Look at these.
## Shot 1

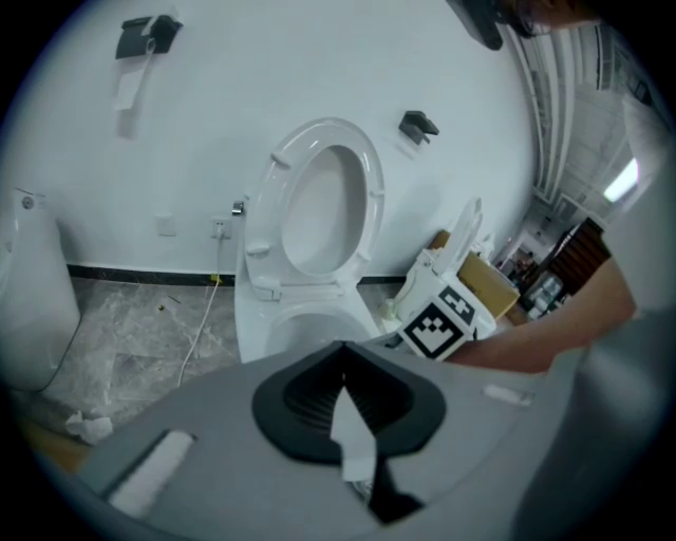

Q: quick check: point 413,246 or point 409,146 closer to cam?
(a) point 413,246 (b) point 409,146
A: (b) point 409,146
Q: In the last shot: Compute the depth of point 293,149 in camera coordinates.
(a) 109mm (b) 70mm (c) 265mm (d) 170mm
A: (c) 265mm
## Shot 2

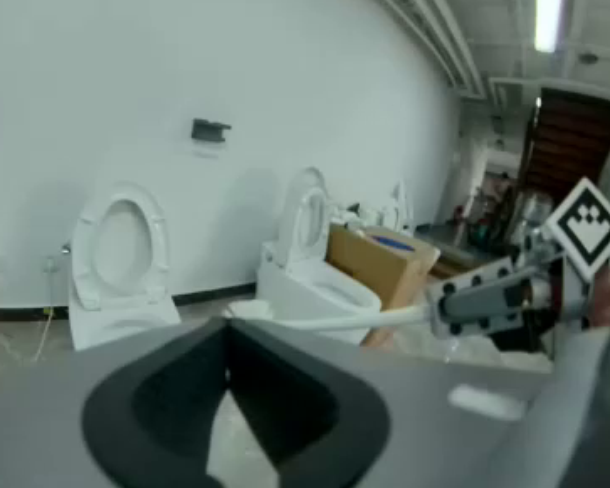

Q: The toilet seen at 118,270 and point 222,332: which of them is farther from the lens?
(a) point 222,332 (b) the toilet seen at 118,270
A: (b) the toilet seen at 118,270
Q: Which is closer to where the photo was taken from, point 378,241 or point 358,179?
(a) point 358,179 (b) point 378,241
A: (b) point 378,241
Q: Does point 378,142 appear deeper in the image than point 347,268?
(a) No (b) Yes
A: (b) Yes
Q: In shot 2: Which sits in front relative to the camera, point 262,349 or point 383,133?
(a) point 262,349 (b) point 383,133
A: (a) point 262,349
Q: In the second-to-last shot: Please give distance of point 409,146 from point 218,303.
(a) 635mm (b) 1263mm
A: (b) 1263mm
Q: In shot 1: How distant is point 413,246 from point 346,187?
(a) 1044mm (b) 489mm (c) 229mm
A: (a) 1044mm
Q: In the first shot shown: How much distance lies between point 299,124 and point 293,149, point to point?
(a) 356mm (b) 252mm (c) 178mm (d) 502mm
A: (a) 356mm
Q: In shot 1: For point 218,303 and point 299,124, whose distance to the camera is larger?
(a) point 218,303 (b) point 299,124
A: (a) point 218,303
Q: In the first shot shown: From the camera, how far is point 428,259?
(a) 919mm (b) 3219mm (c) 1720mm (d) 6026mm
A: (a) 919mm
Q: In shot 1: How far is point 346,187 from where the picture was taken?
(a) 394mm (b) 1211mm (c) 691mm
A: (a) 394mm
